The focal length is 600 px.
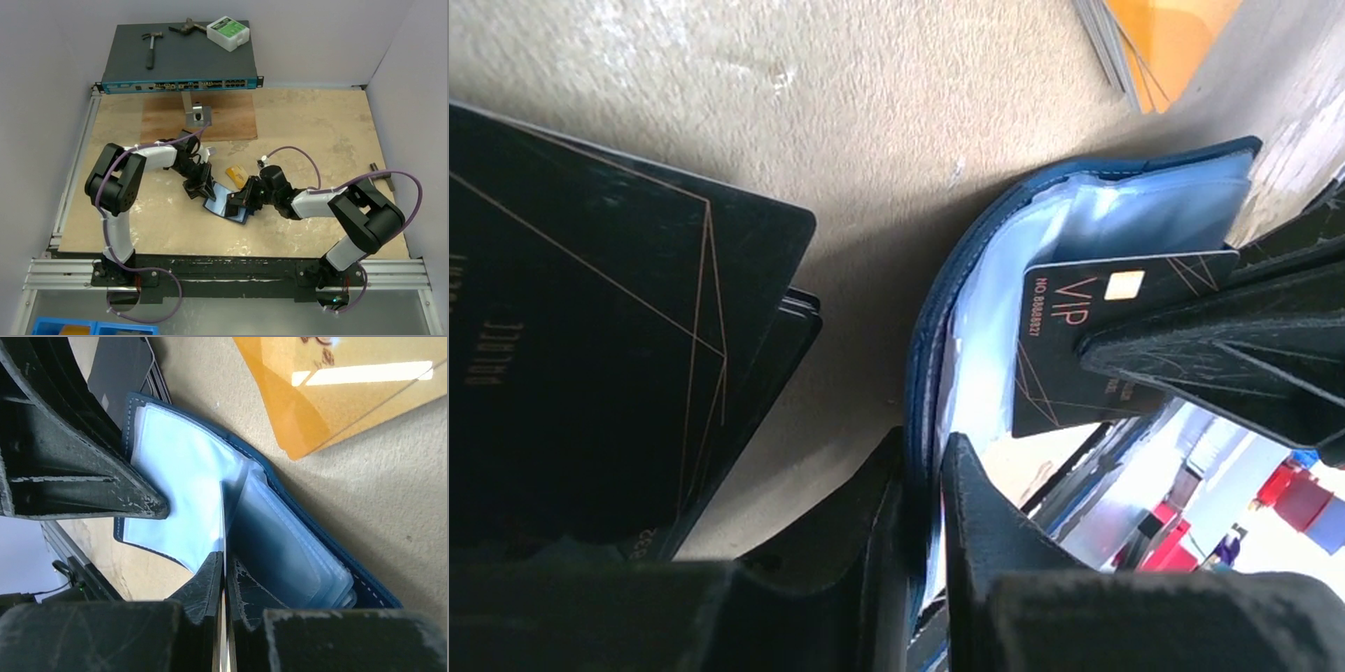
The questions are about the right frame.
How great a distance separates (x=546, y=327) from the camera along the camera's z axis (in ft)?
0.222

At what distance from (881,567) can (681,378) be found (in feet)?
0.122

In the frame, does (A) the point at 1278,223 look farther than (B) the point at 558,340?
Yes

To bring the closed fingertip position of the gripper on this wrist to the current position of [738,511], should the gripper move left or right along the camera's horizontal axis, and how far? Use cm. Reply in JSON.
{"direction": "left", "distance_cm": 4.2}

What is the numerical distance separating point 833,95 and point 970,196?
0.044 metres

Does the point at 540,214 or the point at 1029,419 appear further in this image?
the point at 1029,419

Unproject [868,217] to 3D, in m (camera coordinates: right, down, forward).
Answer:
(-0.005, -0.021, 0.108)

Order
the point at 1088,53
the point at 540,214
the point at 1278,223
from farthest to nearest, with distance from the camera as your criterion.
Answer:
the point at 1278,223 > the point at 1088,53 > the point at 540,214

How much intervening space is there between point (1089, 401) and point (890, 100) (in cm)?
13.2

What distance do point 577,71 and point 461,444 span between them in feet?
0.137

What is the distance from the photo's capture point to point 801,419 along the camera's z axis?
130 mm

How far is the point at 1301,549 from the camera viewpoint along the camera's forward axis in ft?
8.122

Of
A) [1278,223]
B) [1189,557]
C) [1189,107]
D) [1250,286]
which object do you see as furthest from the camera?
[1189,557]

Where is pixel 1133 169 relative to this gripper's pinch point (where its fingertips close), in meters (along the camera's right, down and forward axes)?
(0.053, -0.069, 0.001)

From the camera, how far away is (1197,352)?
0.158 m

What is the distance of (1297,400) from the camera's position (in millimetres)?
170

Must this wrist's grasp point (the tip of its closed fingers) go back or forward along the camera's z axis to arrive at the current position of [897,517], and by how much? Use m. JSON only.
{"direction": "back", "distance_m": 0.050}

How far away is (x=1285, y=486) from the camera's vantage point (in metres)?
2.497

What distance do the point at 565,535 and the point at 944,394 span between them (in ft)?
0.234

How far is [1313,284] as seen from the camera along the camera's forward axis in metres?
0.139

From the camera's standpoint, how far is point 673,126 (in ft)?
0.249

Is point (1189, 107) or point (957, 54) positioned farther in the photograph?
point (1189, 107)

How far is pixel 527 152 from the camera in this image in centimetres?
5.7

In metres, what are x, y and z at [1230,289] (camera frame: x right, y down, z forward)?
(0.090, -0.013, 0.153)

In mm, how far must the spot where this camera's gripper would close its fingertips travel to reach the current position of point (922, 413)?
32

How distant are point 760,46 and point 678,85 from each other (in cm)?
1.2

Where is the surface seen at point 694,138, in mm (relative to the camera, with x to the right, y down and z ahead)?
(-25, -25, 79)
